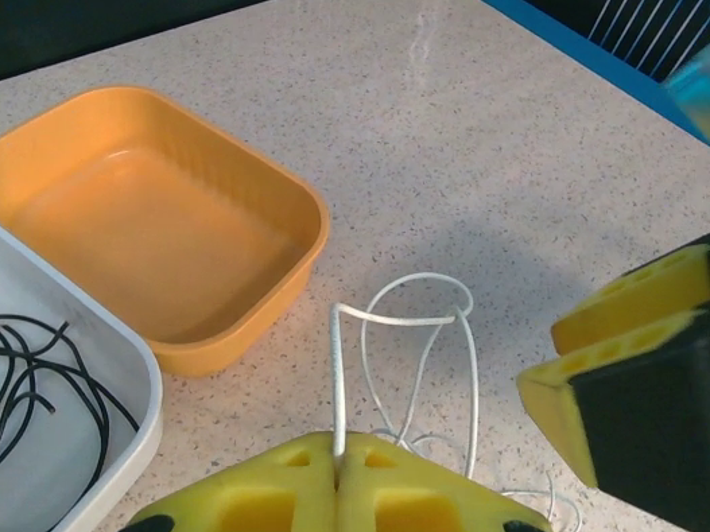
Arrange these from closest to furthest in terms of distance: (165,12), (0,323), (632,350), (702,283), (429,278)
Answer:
1. (632,350)
2. (702,283)
3. (0,323)
4. (429,278)
5. (165,12)

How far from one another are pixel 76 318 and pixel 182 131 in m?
0.175

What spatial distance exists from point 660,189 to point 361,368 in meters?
0.356

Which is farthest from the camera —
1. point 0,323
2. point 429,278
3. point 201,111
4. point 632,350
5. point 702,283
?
point 201,111

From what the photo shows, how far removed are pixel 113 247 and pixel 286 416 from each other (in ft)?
0.625

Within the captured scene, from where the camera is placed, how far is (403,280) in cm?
41.5

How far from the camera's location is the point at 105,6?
20.79 inches

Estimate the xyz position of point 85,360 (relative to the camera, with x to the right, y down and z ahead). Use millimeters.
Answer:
(-178, 62, 336)

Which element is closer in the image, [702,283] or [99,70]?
[702,283]

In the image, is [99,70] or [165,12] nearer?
[99,70]

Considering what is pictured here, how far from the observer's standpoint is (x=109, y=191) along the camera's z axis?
0.429 m

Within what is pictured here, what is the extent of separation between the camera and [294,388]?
0.353m

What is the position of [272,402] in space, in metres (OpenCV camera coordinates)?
(-0.055, 0.090, 0.346)

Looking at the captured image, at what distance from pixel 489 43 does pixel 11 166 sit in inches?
20.75

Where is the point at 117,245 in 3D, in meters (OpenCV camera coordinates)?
(-0.185, -0.016, 0.399)

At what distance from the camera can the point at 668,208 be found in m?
0.501

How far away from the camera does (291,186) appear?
380 millimetres

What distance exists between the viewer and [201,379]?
1.145 ft

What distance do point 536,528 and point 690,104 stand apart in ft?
0.385

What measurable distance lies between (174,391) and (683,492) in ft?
0.950

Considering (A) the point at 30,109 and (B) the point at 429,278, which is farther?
(A) the point at 30,109

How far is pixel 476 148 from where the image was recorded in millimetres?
519

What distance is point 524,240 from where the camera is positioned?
1.496 feet
